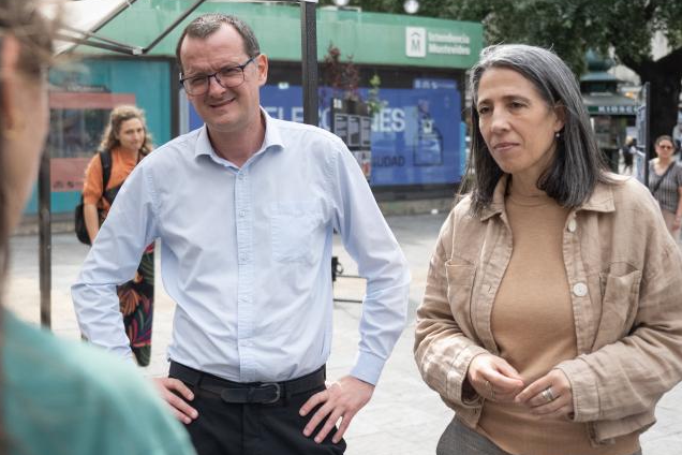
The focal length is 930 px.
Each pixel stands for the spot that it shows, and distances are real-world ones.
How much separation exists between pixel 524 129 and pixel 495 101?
0.10 m

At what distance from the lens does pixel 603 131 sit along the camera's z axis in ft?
74.6

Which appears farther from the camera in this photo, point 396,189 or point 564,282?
point 396,189

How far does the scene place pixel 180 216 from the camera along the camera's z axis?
2701 millimetres

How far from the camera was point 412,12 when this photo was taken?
20663 mm

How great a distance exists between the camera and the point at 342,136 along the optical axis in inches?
427

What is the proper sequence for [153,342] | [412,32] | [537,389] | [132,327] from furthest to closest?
[412,32] > [153,342] > [132,327] > [537,389]

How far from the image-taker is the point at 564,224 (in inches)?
92.7

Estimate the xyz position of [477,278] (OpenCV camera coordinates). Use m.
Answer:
(0.35, 0.13, 2.40)

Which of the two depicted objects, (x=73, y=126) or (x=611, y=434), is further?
(x=73, y=126)

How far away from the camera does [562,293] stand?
2288 mm

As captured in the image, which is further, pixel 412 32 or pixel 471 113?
pixel 412 32

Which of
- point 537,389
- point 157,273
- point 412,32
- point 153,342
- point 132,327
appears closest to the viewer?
point 537,389

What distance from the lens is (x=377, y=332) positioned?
286 centimetres

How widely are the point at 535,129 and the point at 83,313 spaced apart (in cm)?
142

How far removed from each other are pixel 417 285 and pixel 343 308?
1.27 metres

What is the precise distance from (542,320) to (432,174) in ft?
56.9

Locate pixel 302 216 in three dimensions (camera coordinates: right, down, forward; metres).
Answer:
(-0.11, -0.03, 2.70)

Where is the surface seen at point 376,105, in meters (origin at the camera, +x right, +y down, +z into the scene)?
(0.63, -2.12, 16.23)

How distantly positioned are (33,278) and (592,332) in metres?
9.70

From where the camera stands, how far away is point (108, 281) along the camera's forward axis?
2.81 meters

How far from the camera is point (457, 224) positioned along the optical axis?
2538 mm

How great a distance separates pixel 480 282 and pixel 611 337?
0.34 meters
